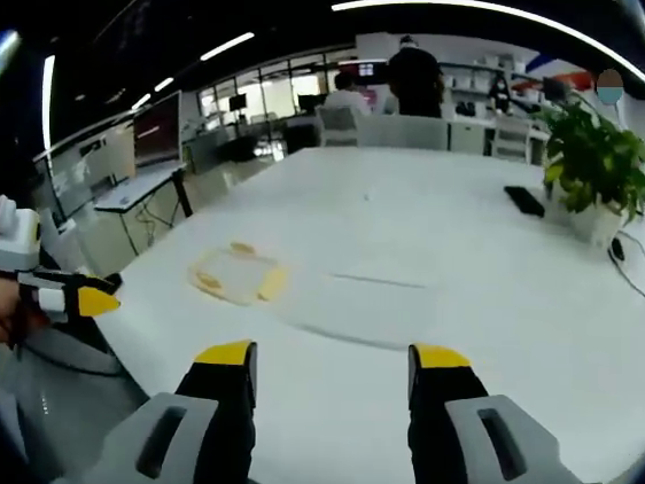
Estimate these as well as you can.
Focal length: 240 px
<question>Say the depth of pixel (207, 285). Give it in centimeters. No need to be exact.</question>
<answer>About 36 cm</answer>
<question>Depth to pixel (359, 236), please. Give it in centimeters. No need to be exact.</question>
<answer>About 45 cm</answer>
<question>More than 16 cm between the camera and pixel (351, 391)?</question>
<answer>Yes</answer>
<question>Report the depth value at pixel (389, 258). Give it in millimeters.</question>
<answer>About 387 mm</answer>
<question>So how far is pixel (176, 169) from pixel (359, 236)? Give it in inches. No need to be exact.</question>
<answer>About 23 in</answer>
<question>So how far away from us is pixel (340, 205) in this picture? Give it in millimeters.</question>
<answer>About 575 mm</answer>
